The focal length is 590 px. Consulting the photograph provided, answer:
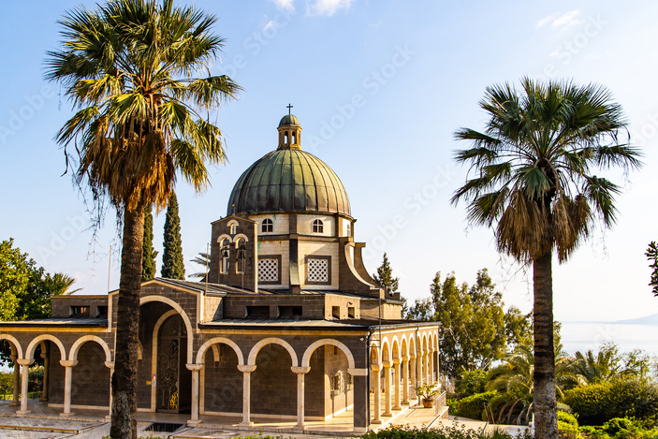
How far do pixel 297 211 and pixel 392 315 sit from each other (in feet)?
28.7

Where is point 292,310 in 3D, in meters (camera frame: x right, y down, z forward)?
(-1.57, 3.87, 25.13)

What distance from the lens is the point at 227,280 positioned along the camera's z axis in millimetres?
29977

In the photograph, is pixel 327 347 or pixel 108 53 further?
pixel 327 347

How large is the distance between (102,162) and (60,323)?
50.2ft

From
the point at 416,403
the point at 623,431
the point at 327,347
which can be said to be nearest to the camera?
the point at 623,431

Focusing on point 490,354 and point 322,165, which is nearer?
point 322,165

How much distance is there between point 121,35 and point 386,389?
18.6 metres

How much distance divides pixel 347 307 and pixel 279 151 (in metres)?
11.9

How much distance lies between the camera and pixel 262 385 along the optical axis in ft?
78.9

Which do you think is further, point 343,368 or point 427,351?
point 427,351

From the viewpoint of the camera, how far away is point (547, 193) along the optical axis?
47.4ft

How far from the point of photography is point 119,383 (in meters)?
11.8

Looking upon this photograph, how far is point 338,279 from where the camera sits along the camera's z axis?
32.4 metres

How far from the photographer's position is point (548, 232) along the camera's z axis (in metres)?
14.1

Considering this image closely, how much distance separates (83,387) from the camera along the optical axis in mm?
25515

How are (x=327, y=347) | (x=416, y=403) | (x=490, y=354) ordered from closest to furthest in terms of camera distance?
(x=327, y=347) → (x=416, y=403) → (x=490, y=354)

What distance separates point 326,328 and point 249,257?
933cm

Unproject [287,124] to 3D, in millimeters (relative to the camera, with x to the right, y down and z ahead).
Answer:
(-2563, -5777, 36688)

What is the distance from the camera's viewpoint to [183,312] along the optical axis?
77.2 ft

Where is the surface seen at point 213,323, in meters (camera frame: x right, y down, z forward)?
(-4.64, 4.18, 23.53)

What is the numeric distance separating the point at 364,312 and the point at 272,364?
800cm

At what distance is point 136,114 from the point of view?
12371 mm
